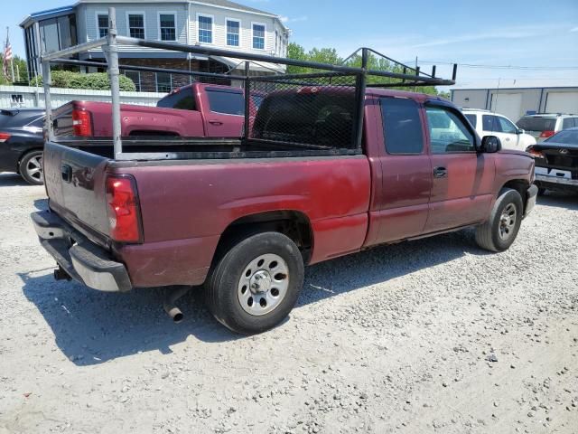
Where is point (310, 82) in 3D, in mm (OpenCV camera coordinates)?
(214, -1352, 4680)

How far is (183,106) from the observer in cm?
837

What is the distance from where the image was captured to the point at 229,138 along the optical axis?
525cm

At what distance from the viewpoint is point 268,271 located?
140 inches

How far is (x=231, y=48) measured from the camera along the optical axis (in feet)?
97.2

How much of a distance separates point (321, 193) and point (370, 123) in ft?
2.91

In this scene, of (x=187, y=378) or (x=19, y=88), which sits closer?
(x=187, y=378)

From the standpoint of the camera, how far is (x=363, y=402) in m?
2.85

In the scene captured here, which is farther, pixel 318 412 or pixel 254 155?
pixel 254 155

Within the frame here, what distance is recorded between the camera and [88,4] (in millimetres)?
27641

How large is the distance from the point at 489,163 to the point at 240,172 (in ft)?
11.0

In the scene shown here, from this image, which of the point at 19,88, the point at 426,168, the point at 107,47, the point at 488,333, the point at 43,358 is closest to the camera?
the point at 107,47

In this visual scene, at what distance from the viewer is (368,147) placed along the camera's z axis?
4.06 m

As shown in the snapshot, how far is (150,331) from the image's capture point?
3617 mm

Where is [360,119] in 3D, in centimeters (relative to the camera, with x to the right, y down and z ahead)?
(62, -83, 398)

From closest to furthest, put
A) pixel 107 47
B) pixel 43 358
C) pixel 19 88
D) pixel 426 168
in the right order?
pixel 107 47, pixel 43 358, pixel 426 168, pixel 19 88

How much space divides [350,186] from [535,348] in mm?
1885

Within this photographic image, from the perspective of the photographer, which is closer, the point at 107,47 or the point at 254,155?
the point at 107,47

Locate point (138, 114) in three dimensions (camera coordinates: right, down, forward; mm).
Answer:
(-2397, -1634, 7398)

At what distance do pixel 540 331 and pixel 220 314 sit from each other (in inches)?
103

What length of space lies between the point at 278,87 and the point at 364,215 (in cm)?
180

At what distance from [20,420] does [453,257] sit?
4683 millimetres

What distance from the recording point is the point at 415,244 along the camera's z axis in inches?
238
